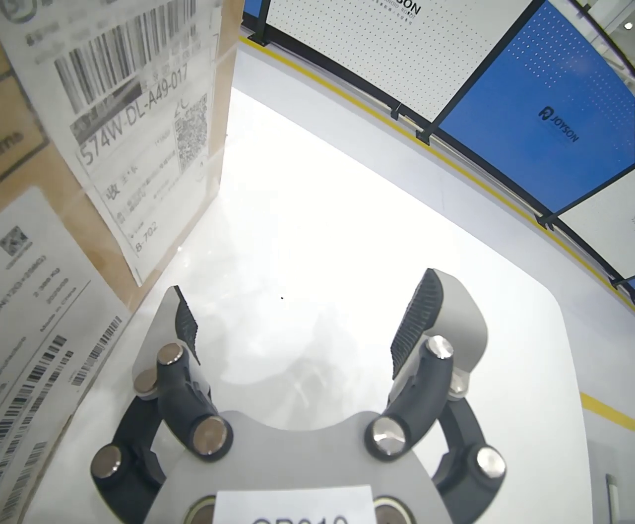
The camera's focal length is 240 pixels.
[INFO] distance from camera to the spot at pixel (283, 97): 56.4 in
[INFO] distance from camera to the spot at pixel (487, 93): 63.6 in
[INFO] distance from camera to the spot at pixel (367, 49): 63.8 in
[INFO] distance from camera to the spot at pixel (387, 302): 8.1 in
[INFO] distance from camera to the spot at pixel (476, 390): 7.6 in
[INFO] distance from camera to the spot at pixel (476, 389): 7.7 in
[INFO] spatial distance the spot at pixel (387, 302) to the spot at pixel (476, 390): 4.0 in
